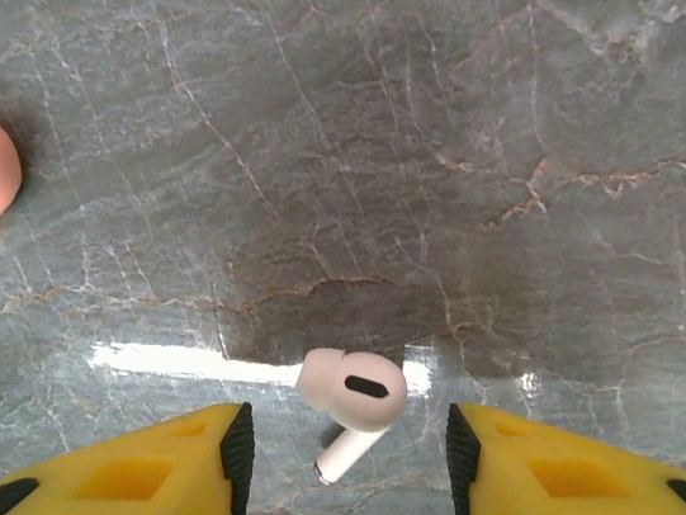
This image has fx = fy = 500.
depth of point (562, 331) That's 4.0 in.
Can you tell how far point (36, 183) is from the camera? It's roughly 3.9 in from the lens.
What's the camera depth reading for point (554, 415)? I'd estimate 4.2 in.
